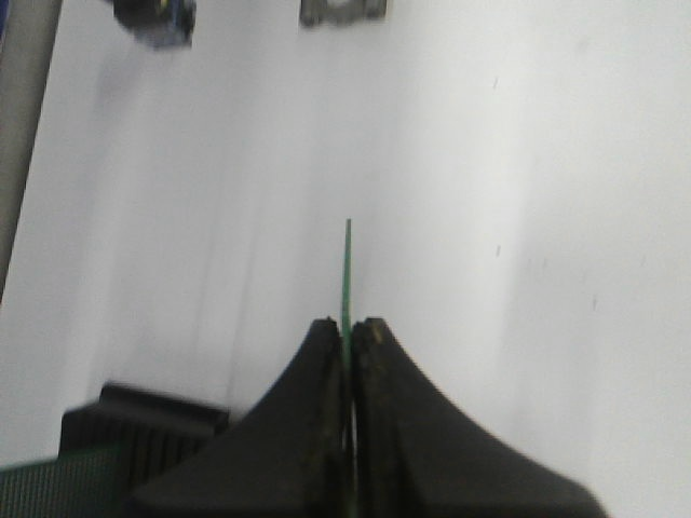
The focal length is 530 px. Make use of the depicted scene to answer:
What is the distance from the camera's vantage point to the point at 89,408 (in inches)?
11.67

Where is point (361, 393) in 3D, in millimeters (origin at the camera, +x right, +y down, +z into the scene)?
(3, 30, 99)

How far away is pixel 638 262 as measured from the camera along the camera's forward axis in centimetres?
24.0

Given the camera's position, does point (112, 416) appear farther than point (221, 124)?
No

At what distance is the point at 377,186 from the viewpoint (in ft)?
0.963

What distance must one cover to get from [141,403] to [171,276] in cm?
7.6

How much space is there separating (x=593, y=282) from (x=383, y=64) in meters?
0.162

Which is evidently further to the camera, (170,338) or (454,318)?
(170,338)

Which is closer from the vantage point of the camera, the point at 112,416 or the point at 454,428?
the point at 454,428

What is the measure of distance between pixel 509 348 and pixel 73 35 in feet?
1.245

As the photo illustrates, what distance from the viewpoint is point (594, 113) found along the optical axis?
258mm

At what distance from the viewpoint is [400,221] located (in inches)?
11.22

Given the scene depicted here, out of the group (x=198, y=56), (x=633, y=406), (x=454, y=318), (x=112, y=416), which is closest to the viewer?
(x=633, y=406)

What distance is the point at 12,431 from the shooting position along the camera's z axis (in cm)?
35.5

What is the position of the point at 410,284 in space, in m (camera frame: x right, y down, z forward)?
(0.034, 0.026, 0.277)

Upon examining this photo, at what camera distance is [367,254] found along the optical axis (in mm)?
288

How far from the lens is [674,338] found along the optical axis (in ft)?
0.756

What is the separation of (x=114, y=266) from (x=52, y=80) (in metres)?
0.162

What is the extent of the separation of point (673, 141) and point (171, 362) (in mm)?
292

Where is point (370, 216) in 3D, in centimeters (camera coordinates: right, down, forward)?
(1.4, -1.0, 29.2)

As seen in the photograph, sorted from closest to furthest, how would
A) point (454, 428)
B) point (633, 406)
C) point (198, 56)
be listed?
point (454, 428)
point (633, 406)
point (198, 56)

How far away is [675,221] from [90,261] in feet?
1.121

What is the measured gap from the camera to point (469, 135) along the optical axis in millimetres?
279
